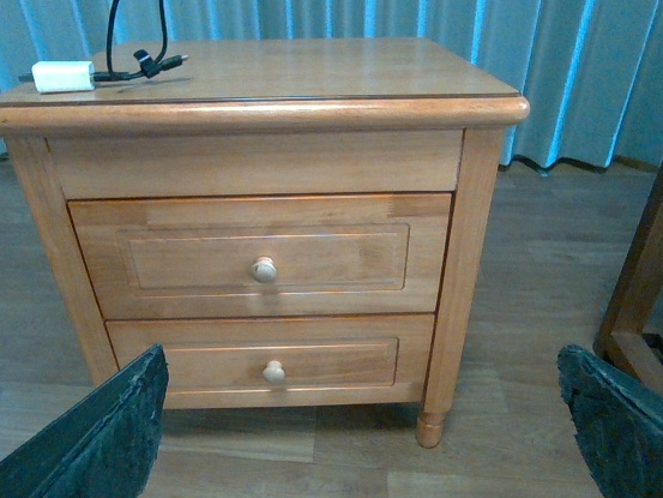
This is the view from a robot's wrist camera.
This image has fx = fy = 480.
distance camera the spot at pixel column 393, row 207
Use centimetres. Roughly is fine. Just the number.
46
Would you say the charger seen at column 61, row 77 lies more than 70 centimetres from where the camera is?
No.
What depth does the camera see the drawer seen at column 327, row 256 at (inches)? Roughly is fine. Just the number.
19
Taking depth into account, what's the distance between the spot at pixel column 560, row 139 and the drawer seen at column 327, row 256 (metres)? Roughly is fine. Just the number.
1.40
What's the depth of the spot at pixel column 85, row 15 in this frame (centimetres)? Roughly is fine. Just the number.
139
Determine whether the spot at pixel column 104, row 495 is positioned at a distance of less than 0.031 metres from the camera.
No.
